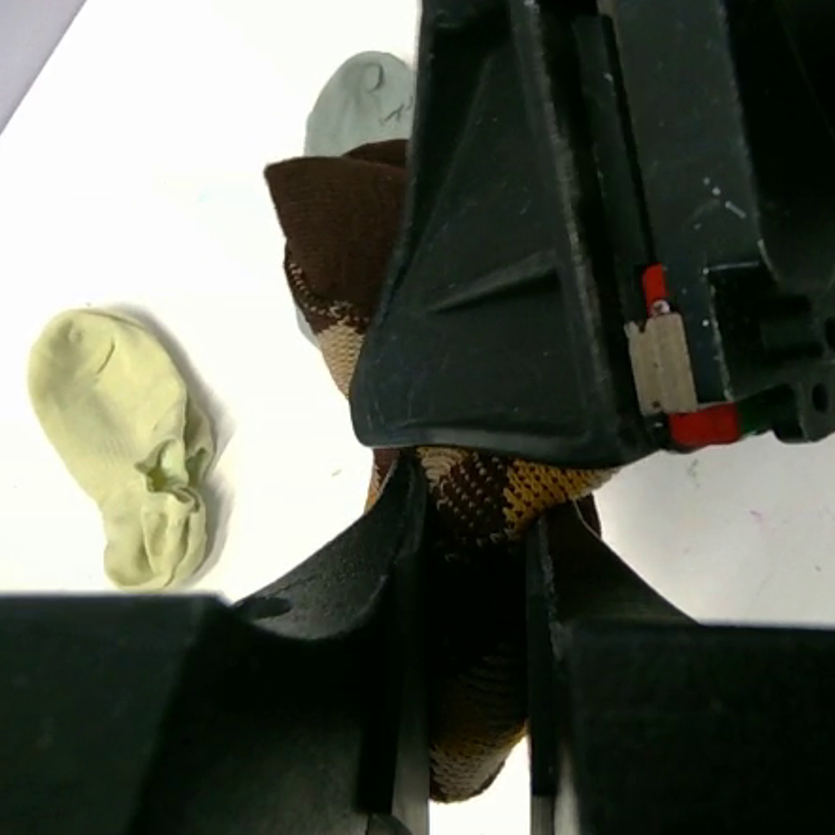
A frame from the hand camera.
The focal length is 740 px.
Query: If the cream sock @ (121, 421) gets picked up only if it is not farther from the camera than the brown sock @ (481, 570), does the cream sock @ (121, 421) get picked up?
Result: No
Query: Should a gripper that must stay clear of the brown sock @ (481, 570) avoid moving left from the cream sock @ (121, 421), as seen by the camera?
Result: No
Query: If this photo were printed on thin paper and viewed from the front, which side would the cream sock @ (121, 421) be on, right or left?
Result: Left
